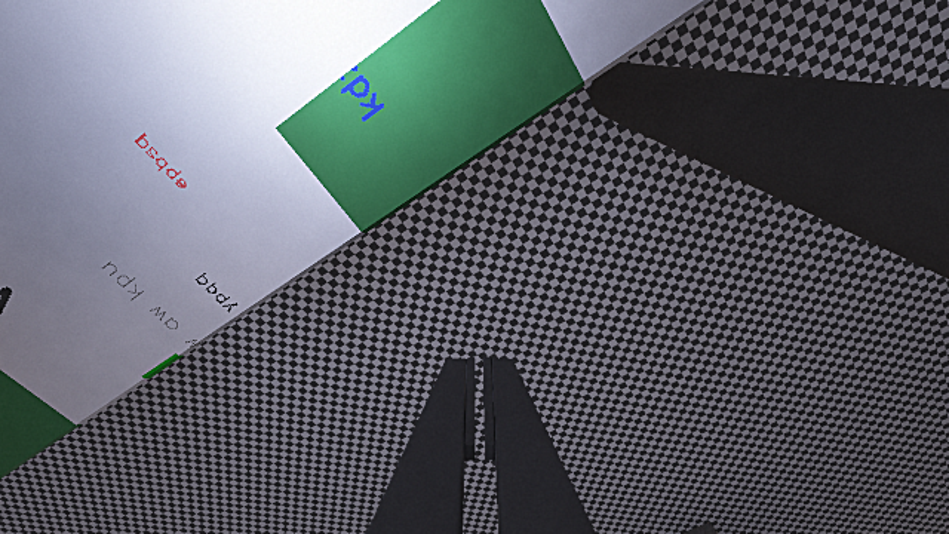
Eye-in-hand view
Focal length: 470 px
(1) how do i move the hand so it points straight at the spot at pixel x=835, y=196, left/right and up/down
Solution: 21.2 cm right and 0.7 cm up to line up with the spot at pixel x=835, y=196.
(2) If the end effector travels 20 cm straight along where it's pointed, does it stop short of the spot at pixel x=67, y=276? (yes/no)
Solution: no
(3) Does the TCP fall short of the spot at pixel x=862, y=202 after 5.6 cm along its heading? (yes/no)
Solution: yes
(4) For this image, determine the depth of the spot at pixel x=835, y=196.
Solution: That's 27.7 cm.
